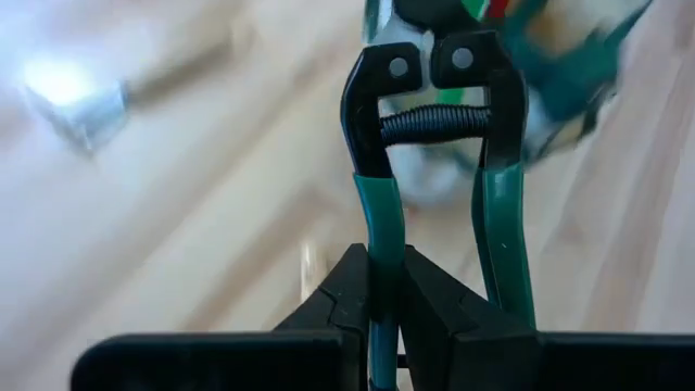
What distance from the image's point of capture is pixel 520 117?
0.087m

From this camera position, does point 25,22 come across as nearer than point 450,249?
No

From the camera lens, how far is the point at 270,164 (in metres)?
0.272

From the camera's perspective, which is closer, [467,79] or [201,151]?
[467,79]

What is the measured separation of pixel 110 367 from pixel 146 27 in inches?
14.28

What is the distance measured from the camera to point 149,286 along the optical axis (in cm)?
22.9

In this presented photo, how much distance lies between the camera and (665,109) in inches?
13.05

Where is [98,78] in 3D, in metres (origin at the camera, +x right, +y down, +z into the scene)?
(-0.209, -0.099, 0.288)

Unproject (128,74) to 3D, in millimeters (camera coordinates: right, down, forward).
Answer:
(-186, -104, 292)

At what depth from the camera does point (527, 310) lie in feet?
0.308

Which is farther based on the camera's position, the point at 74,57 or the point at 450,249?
the point at 74,57

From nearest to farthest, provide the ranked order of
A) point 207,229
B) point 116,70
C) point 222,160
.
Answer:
1. point 207,229
2. point 222,160
3. point 116,70

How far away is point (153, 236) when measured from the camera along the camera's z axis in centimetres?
24.2

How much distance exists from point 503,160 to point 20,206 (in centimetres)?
30.9

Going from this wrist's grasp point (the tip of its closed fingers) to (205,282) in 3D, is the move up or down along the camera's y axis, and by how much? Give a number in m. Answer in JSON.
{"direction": "down", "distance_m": 0.037}

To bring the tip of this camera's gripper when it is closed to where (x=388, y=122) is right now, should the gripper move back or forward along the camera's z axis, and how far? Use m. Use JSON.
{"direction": "back", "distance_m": 0.019}

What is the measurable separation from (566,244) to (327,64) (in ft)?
0.811

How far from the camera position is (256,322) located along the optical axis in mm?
227

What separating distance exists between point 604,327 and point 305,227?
222mm

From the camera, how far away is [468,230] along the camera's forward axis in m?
0.265

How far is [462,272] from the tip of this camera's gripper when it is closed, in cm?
16.2

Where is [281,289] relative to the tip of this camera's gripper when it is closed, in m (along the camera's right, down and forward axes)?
(-0.056, 0.042, 0.127)

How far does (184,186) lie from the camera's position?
0.258 metres

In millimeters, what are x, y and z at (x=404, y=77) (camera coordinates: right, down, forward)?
(14, -31, 89)

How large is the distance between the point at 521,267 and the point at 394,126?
51mm

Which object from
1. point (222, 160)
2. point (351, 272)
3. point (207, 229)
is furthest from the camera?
point (222, 160)

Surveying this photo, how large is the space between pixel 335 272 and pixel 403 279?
1.7 centimetres
